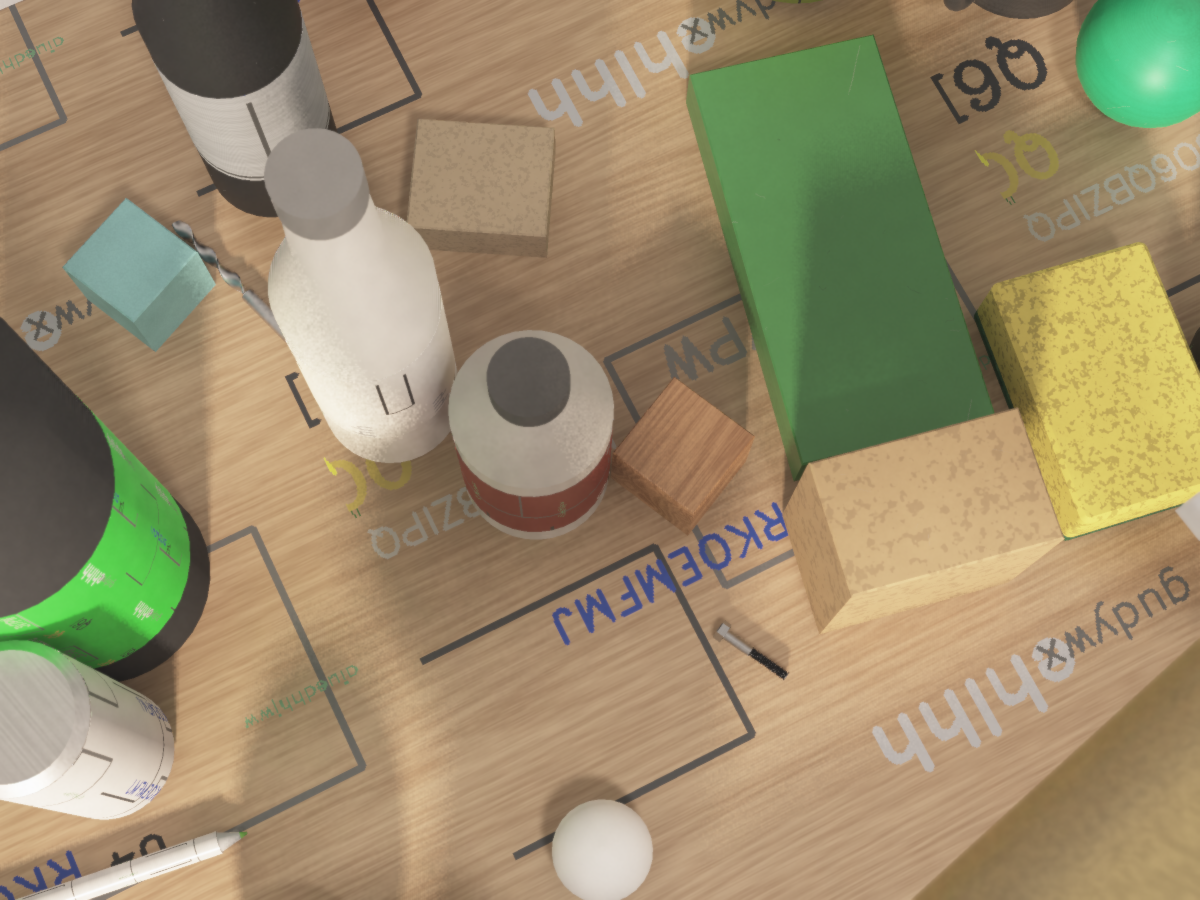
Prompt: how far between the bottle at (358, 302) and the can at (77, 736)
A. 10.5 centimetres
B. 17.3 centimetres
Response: B. 17.3 centimetres

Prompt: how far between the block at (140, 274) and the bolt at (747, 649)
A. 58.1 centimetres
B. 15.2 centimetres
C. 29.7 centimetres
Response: C. 29.7 centimetres

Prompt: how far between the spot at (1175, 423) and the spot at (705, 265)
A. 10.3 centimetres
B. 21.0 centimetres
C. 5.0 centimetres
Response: B. 21.0 centimetres

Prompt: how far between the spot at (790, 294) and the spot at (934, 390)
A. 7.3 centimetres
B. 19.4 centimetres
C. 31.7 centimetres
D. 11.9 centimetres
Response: A. 7.3 centimetres

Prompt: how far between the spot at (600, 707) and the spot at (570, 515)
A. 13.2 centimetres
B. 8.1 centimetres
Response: B. 8.1 centimetres

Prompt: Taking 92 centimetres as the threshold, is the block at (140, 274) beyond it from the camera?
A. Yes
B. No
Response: B. No

